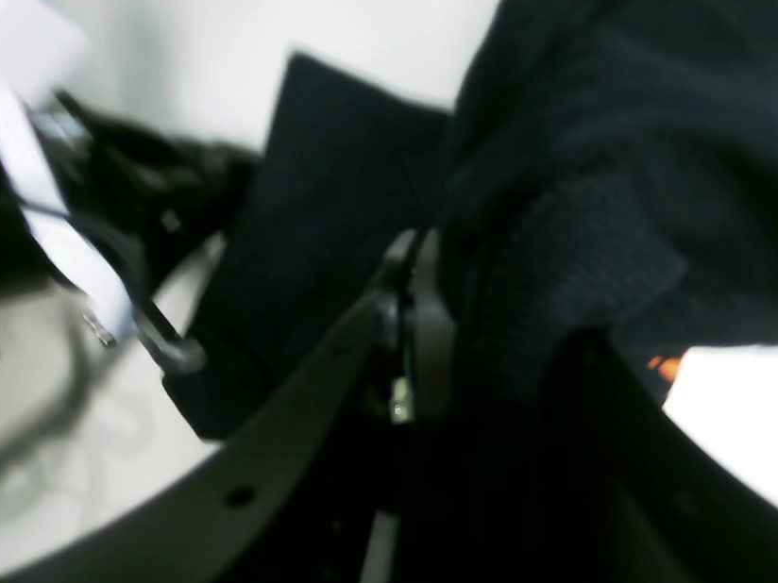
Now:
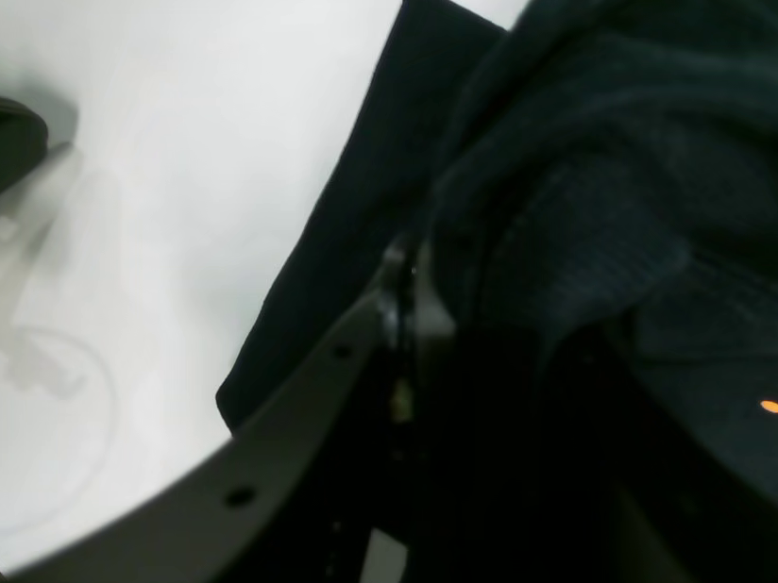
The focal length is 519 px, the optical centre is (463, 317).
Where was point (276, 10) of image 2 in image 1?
[180, 79]
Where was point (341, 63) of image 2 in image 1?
[233, 115]
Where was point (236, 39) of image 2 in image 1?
[150, 103]
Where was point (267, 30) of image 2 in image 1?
[174, 95]
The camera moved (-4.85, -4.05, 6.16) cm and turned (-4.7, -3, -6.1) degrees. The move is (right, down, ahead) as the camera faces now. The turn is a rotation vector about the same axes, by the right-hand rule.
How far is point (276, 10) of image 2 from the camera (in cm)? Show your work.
Same point in image 1: (180, 79)
Lens distortion: small
Corrected for the turn = (180, 79) rotated by (4.7, 3, 6.1) degrees = (232, 4)
Shift in x = 232 − 276 = -44 px
Pixels from centre = 232 − 463 = -231 px
Depth = (focal length × move right − pixels from centre × move ahead) ÷ shift = (519 × (-4.85) − (-231) × 6.16) ÷ (-44) = (-2517.15 − (-1422.96)) ÷ (-44) = -1094.19 ÷ (-44) = 24.9 cm
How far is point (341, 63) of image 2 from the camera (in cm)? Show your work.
Same point in image 1: (233, 115)
Lens distortion: small
Corrected for the turn = (233, 115) rotated by (4.7, 3, 6.1) degrees = (282, 46)
Shift in x = 282 − 341 = -59 px
Pixels from centre = 282 − 463 = -181 px
Depth = (focal length × move right − pixels from centre × move ahead) ÷ shift = (519 × (-4.85) − (-181) × 6.16) ÷ (-59) = (-2517.15 − (-1114.96)) ÷ (-59) = -1402.19 ÷ (-59) = 23.8 cm
